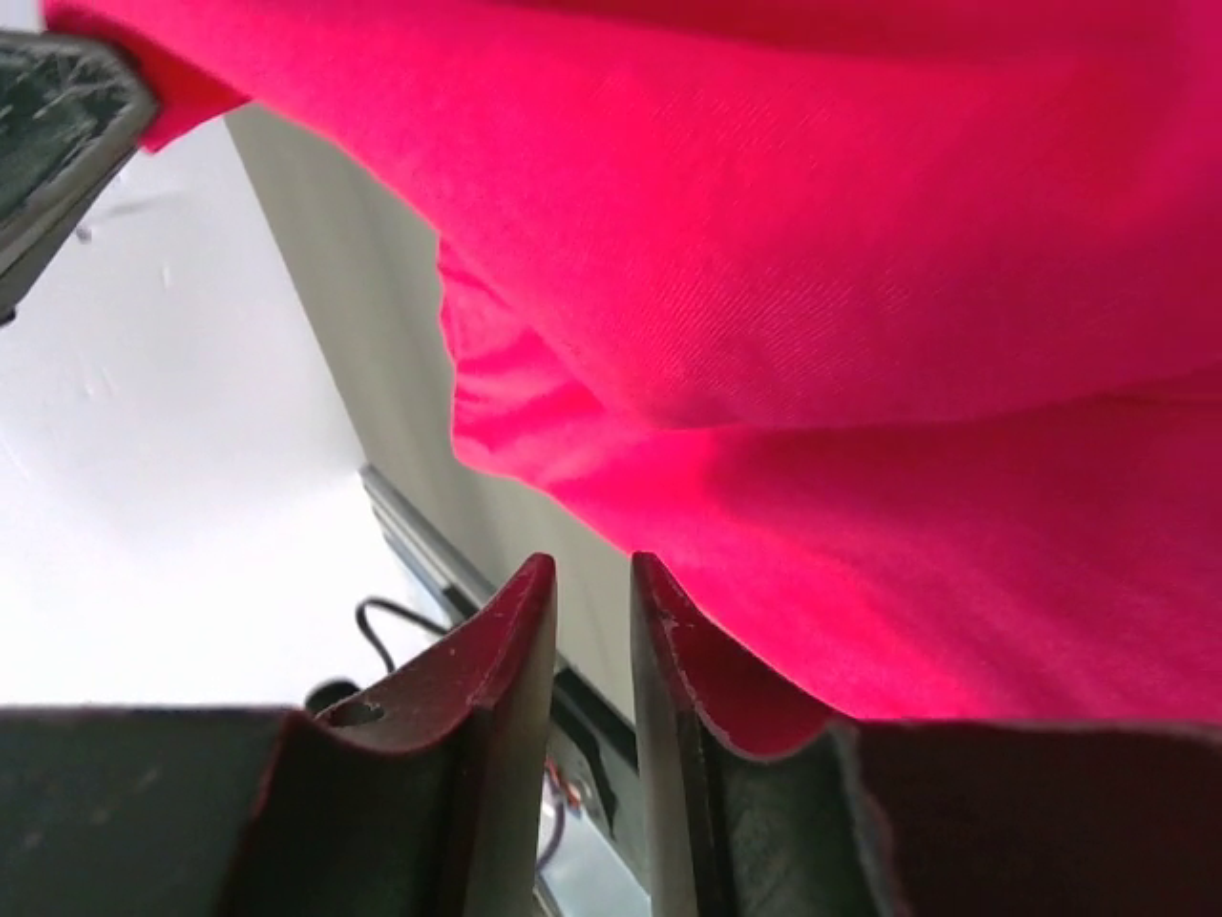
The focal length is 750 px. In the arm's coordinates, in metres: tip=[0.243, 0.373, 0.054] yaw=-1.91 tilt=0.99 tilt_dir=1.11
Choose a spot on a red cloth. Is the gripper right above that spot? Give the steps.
Red cloth: pixel (833, 291)
Where the gripper would land: (716, 502)
Gap right in the image ≈ 0.027 m
Gap up in the image ≈ 0.071 m
Image right, in the arm's axes = (cos(yaw), sin(yaw)) = (cos(-1.91), sin(-1.91)) = (-0.333, -0.943)
Image up, in the arm's axes = (-sin(yaw), cos(yaw)) = (0.943, -0.333)
Move = gap right × image right + gap up × image up = 0.027 × (-0.333, -0.943) + 0.071 × (0.943, -0.333) = (0.058, -0.049) m
Goal = tip + move = (0.243, 0.373) + (0.058, -0.049) = (0.301, 0.324) m
Length of the move = √(0.058² + (-0.049)²) = 0.076 m
Lined up (within 0.02 m)? 0.076 ≥ 0.02, so no
